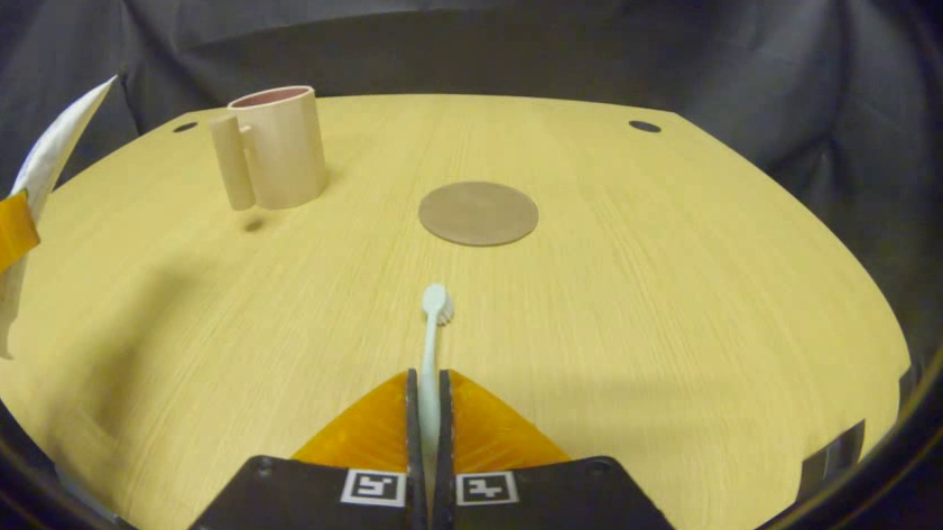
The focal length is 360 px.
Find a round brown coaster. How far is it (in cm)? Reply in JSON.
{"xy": [474, 213], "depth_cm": 26.9}
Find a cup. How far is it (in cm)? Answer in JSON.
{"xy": [266, 135], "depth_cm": 24.7}
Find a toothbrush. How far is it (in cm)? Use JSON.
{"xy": [435, 297], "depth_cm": 18.5}
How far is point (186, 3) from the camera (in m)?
0.537
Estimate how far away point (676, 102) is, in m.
0.512
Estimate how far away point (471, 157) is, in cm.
36.8
